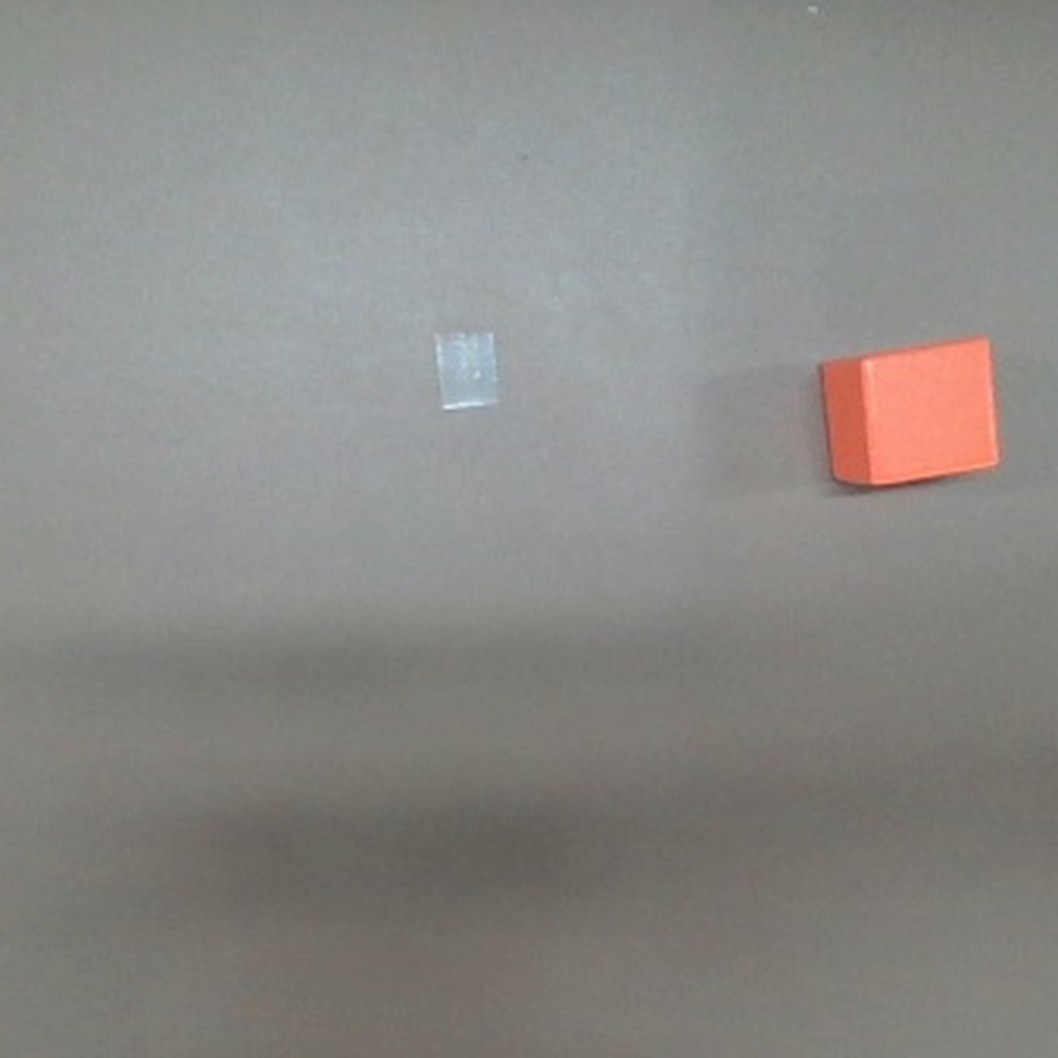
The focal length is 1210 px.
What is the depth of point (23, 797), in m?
0.53
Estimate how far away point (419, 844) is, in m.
0.54
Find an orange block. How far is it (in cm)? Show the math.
Pixel: (912, 413)
Opposite edges: (902, 351), (922, 478)
Size in pixels = sqrt((922 - 902)^2 + (478 - 351)^2) = 129 px
True size ≈ 4.9 cm
Depth = focal length * true size / size in pixels = 1210 * 4.9 / 129 = 46.0 cm
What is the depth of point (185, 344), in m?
0.50
